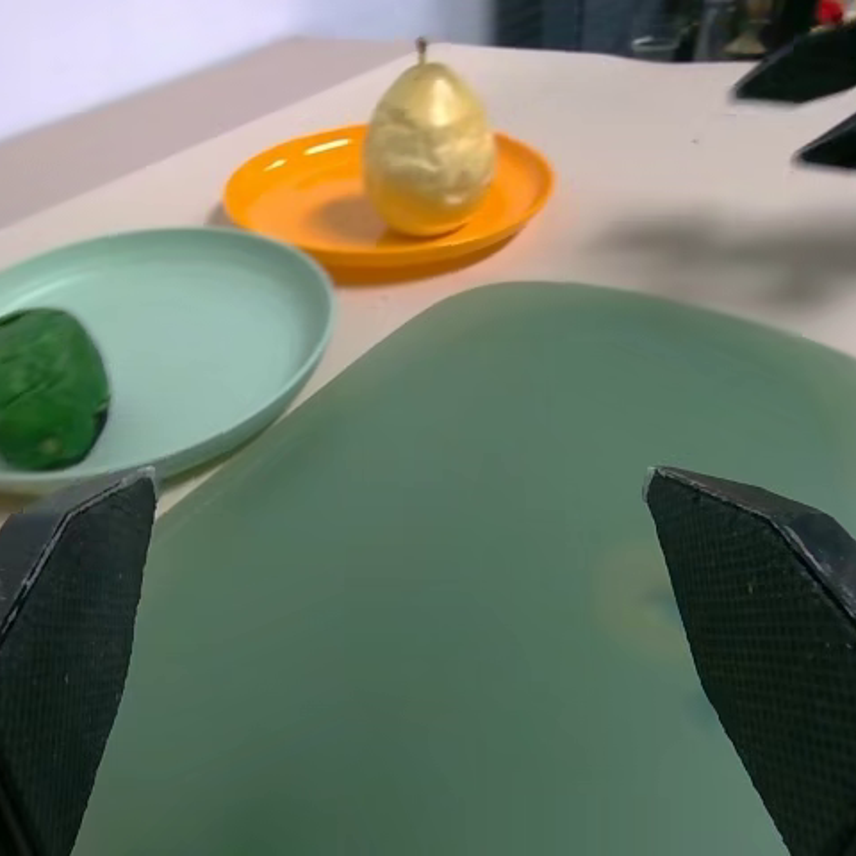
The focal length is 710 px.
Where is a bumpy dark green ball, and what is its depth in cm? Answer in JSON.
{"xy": [38, 393], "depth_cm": 25.2}
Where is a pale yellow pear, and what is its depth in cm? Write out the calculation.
Position in the image: (430, 143)
Endpoints: (385, 221), (470, 89)
Size in the image = √((470 - 385)² + (221 - 89)²) = 157 px
Physical size ≈ 7.9 cm
Distance from the camera = focal length × physical size / size in the image = 710 × 7.9 / 157 = 35.7 cm
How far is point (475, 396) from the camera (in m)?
0.282
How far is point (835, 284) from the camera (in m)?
0.327
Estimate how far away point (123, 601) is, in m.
0.086
